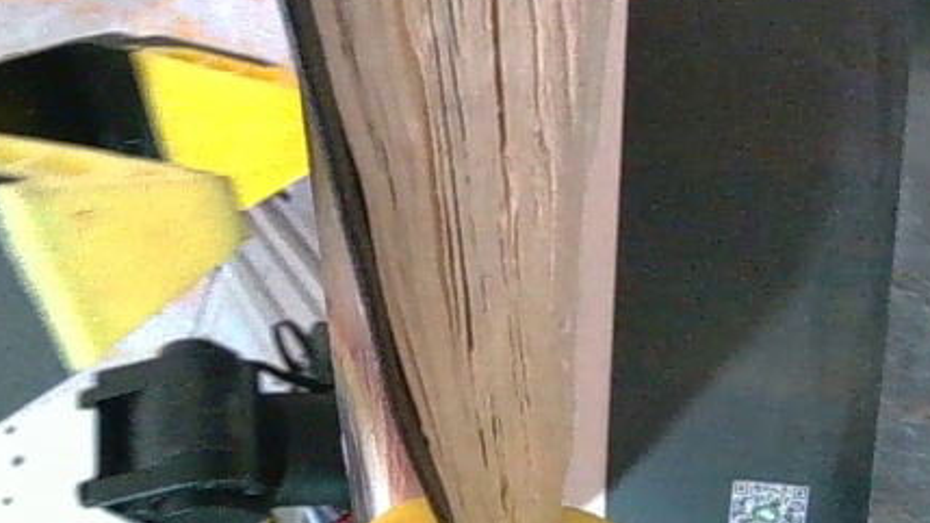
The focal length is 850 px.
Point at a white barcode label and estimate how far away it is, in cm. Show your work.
Location: (766, 517)
Edge pixels: (728, 511), (806, 518)
Apparent size = √((806 - 728)² + (518 - 511)²) = 78 px
True size ≈ 1.5 cm
Distance = focal length × true size / apparent size = 850 × 1.5 / 78 = 16.3 cm
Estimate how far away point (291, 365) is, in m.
0.576
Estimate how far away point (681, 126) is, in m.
0.145
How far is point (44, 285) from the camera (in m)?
0.144
